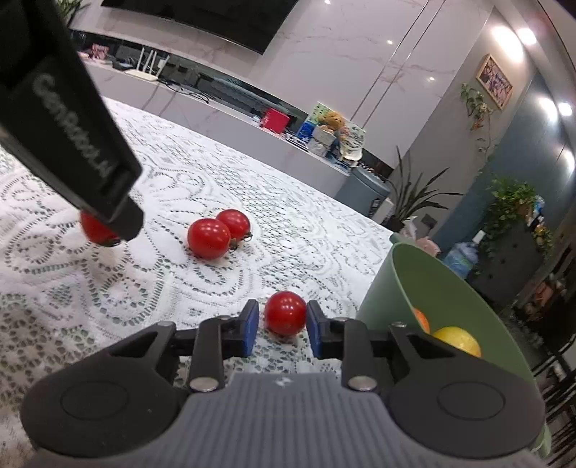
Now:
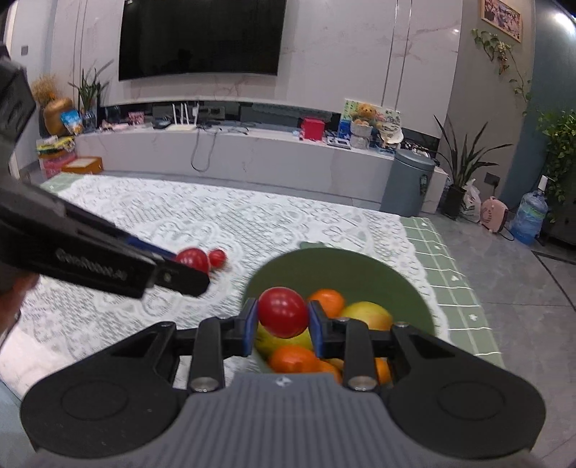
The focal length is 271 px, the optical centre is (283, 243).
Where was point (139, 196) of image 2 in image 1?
hidden
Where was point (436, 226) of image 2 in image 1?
hidden
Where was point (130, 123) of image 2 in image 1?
[90, 55]
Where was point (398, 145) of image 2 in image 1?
[354, 162]
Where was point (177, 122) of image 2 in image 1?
[139, 69]
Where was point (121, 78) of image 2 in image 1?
[103, 4]
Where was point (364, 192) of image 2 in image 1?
hidden
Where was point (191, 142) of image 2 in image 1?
[147, 92]
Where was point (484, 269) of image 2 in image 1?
hidden
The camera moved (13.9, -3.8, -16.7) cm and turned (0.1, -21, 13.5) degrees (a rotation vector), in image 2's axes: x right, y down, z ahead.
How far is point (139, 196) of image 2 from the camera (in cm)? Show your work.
Match in image 1: hidden, so can't triangulate
Estimated depth ≈ 56.8 cm
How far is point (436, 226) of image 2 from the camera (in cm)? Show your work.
Match in image 1: hidden, so can't triangulate
Estimated depth ≈ 154.8 cm
